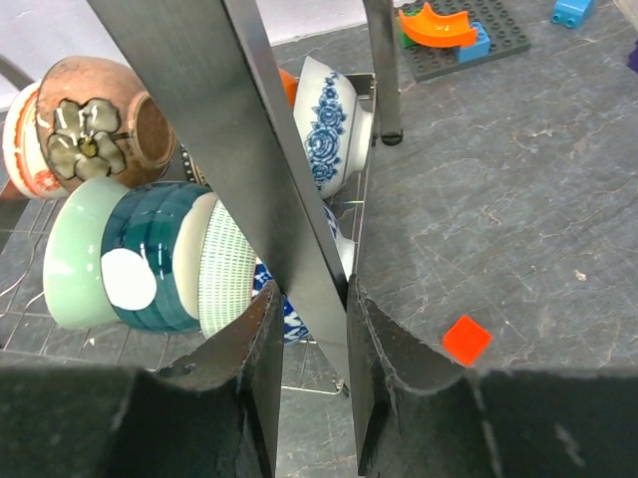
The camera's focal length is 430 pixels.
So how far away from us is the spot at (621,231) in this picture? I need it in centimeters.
Approximately 35.1 centimeters
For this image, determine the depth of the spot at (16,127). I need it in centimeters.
Approximately 36.1 centimeters
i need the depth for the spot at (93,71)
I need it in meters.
Approximately 0.341 meters
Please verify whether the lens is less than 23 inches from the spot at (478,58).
Yes
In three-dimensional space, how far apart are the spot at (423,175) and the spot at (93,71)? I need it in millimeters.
Approximately 300 millimeters
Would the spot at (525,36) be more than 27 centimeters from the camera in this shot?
Yes
